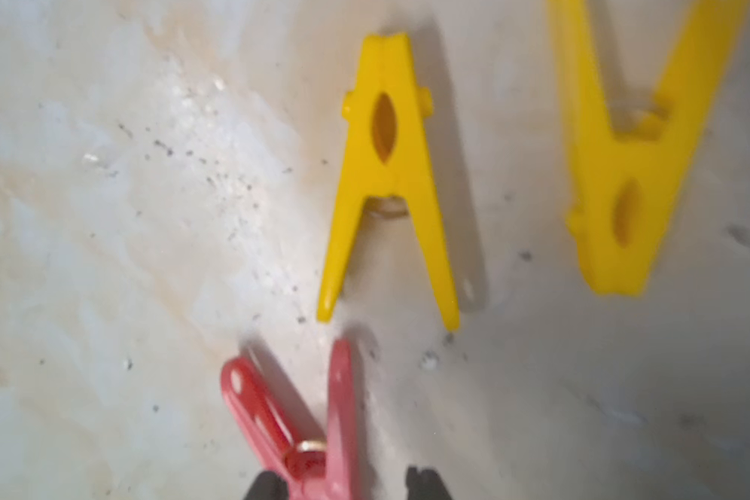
**In which horizontal direction in the image should the gripper be moved to line up with the red clothespin at (x=312, y=463)?**
left

**Using the wrist camera's axes, express the position of the yellow clothespin at (x=387, y=153) relative to the red clothespin at (x=312, y=463) as left/right, up/down and forward/back distances. In mm, please.**
16 to the right, then 69 up, then 24 back

